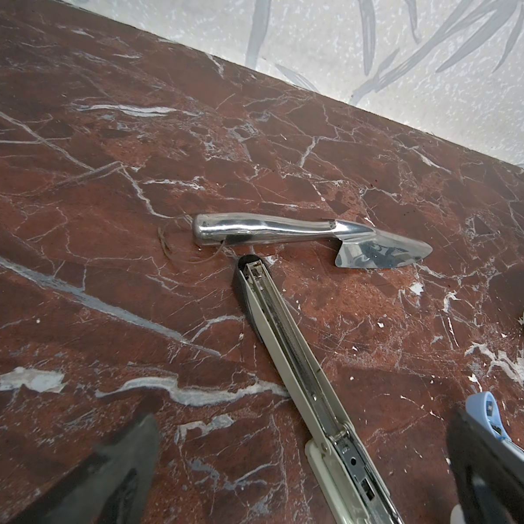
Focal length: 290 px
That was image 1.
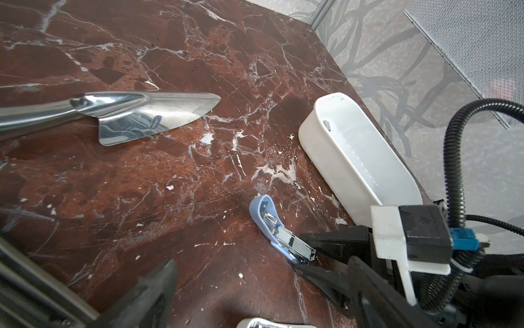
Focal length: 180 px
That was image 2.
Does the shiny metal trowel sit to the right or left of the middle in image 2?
left
